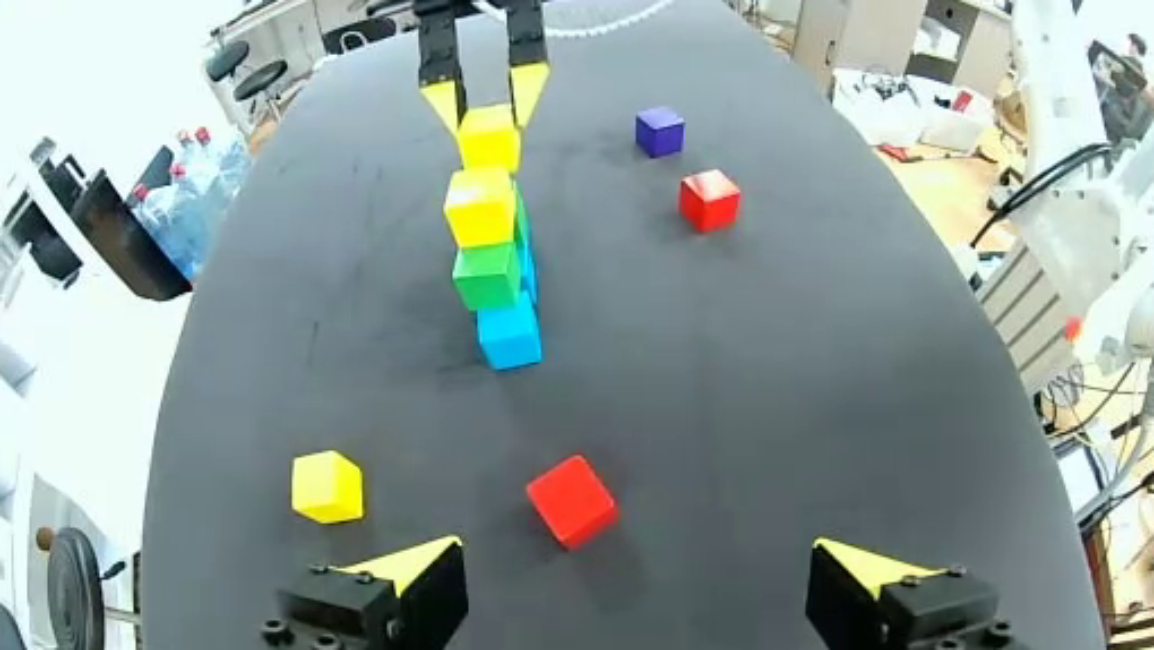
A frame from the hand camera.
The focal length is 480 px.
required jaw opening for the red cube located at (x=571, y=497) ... 1.2 in.
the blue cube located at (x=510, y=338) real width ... 1.3 in.
